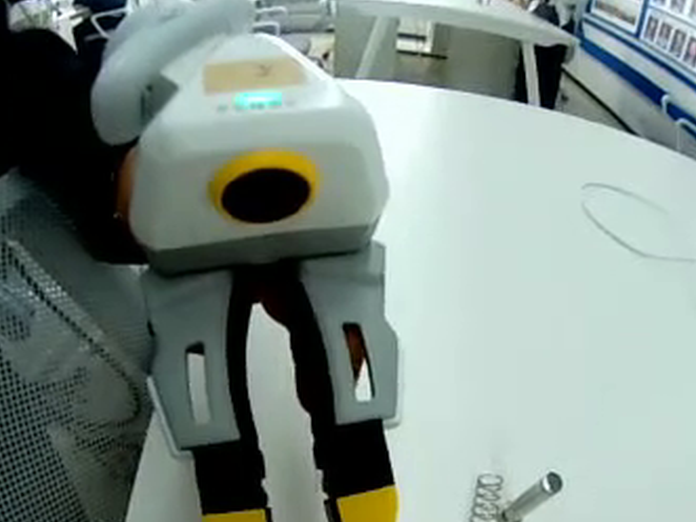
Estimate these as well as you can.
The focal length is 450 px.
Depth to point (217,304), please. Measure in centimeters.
14.2 centimeters.
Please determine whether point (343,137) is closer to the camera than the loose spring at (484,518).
Yes.
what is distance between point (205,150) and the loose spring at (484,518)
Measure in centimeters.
23.7 centimeters.
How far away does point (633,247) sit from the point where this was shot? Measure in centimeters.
43.8 centimeters.
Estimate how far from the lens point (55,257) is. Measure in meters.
0.234 meters.
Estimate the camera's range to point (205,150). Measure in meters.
0.096 meters.
